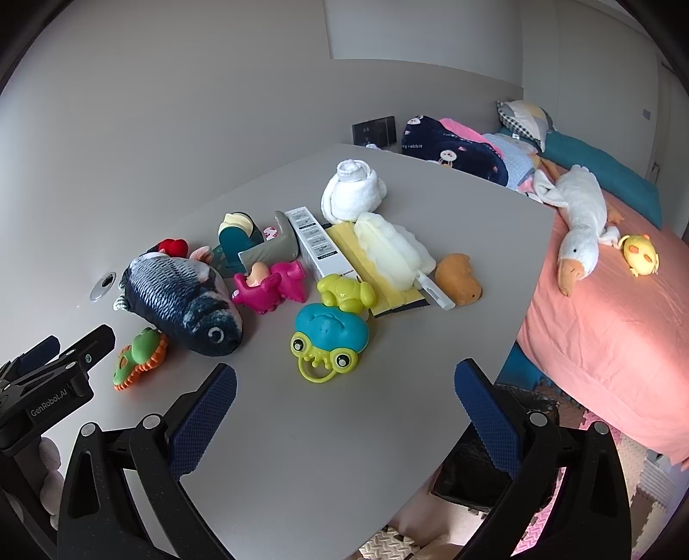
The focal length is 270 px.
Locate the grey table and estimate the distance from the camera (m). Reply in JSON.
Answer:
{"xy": [301, 430], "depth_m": 0.156}

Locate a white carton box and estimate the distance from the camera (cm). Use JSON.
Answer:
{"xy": [316, 243], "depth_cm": 24.8}

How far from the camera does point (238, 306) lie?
23.7 centimetres

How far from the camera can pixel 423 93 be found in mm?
675

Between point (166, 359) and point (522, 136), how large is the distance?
6.600 ft

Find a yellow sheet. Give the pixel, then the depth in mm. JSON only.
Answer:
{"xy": [366, 267], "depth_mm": 228}

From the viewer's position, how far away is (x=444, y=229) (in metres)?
0.291

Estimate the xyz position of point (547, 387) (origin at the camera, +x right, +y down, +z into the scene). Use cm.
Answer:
(81.7, 39.2, 78.2)

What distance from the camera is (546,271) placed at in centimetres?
61.9

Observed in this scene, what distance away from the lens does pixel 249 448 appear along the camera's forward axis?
0.485 feet

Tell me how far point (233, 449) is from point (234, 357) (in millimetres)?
77

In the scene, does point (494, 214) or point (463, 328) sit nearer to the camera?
point (463, 328)

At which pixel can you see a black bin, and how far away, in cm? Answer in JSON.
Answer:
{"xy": [486, 469], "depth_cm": 51.1}

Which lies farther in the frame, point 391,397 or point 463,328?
point 463,328

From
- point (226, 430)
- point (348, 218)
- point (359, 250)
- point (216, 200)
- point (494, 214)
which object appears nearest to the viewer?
point (226, 430)

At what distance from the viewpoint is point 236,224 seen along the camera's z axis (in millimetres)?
256

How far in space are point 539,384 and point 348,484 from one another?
41.84 inches

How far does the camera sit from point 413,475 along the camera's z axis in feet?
0.424

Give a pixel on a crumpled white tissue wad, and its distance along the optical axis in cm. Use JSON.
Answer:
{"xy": [351, 194], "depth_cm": 26.2}

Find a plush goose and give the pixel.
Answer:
(577, 219)

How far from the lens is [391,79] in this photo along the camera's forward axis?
559 mm

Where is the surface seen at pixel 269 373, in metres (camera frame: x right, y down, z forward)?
(-0.057, 0.063, 0.187)

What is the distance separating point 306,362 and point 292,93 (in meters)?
0.508
